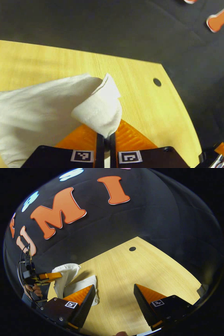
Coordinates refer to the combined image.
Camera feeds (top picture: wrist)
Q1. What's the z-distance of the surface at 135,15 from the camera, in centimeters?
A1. About 30 centimeters.

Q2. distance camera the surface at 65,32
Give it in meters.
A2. About 0.34 meters.

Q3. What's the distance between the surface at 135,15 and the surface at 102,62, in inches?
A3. About 10 inches.

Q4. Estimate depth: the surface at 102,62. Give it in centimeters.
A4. About 51 centimeters.

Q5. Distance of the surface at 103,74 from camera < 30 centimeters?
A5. No.

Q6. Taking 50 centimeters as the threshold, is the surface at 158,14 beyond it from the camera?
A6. No.

